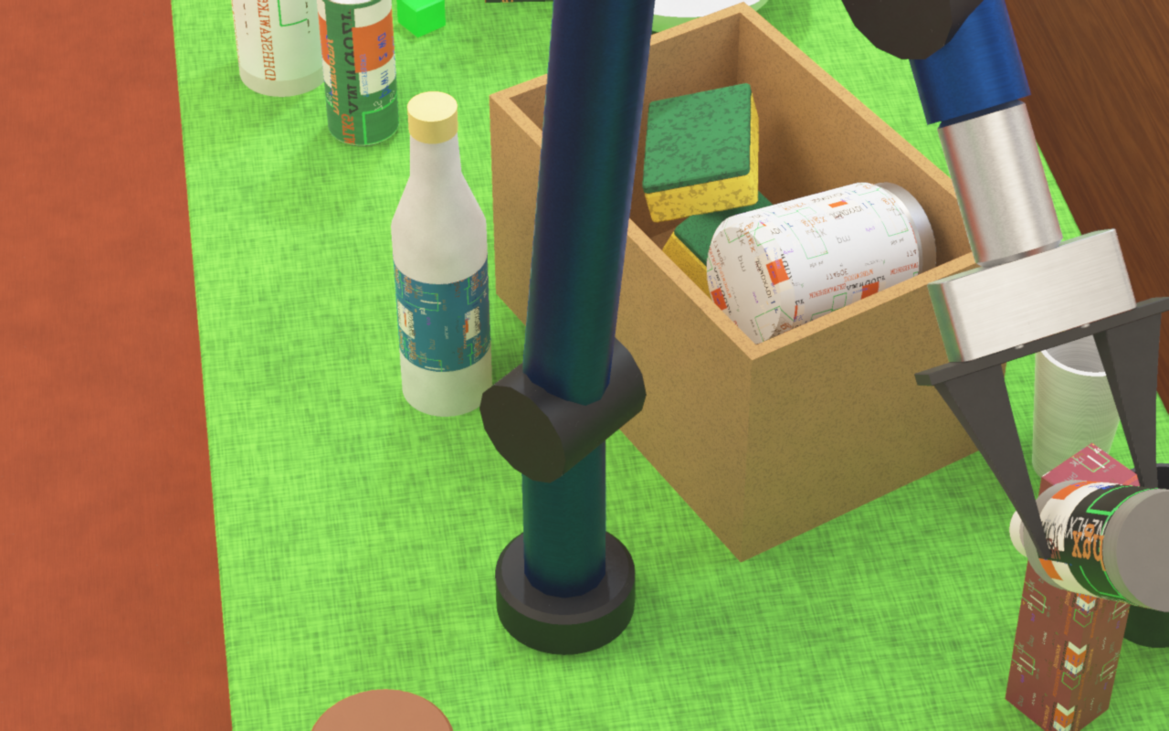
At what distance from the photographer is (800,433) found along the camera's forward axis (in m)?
1.551

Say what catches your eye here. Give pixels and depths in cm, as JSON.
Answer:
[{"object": "bottle", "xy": [440, 270], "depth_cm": 160.9}]

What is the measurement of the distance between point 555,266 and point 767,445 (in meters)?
0.249

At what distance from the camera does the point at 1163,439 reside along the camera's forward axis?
1.676 metres

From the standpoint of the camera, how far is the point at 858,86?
1961mm

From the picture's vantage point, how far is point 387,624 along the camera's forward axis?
1.560m

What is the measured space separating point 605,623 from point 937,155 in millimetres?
540

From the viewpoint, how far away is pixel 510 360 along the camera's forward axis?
5.691 feet

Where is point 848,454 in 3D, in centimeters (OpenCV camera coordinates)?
(16.3, 5.5, 159.2)

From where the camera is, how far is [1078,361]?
1634 mm

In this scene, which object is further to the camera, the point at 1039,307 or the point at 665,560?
the point at 665,560

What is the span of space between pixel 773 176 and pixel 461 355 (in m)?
0.272

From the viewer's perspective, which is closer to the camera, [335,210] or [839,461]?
[839,461]

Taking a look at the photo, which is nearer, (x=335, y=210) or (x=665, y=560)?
(x=665, y=560)

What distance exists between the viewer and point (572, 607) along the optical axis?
4.998 ft

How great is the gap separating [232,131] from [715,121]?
0.423 m

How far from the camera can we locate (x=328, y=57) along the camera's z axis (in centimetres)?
185.9

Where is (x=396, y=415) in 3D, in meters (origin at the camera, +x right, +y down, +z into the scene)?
(-0.123, 0.033, 1.695)
